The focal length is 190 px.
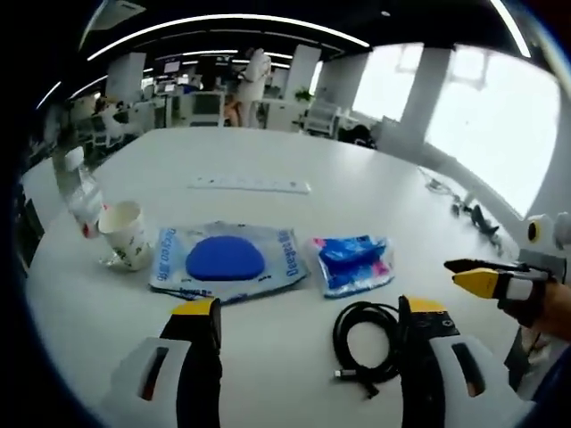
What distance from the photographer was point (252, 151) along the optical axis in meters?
0.600

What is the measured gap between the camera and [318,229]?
0.353 m

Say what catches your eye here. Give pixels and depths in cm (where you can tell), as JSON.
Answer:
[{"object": "coiled black cable", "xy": [366, 343]}, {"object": "white power strip", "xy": [250, 185], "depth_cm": 42.4}, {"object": "plastic bottle", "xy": [78, 192]}, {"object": "paper cup", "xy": [125, 234]}, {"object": "blue-and-pink packet", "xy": [354, 265], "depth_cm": 27.8}, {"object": "white table", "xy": [268, 143], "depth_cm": 70.1}]

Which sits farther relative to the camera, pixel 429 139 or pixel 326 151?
pixel 429 139

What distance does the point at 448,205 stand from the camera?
0.687 m

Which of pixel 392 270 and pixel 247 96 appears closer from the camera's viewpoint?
pixel 392 270

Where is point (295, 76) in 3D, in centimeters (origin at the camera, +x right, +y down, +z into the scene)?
(-22.4, -403.7, 421.9)

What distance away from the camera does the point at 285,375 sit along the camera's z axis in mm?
148

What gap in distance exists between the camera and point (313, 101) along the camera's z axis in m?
2.919

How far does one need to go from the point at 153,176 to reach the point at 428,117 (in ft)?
9.918

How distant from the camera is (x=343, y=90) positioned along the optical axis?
4037 millimetres

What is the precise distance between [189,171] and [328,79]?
5.991 m

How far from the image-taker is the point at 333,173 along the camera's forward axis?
58.6cm

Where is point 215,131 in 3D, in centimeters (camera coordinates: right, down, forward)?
(-40.8, -40.6, 73.9)

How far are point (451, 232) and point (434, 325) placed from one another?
1.968 ft

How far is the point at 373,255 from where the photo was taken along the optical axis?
28.9 centimetres

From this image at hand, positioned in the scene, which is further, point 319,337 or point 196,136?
point 196,136

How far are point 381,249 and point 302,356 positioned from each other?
0.204 m
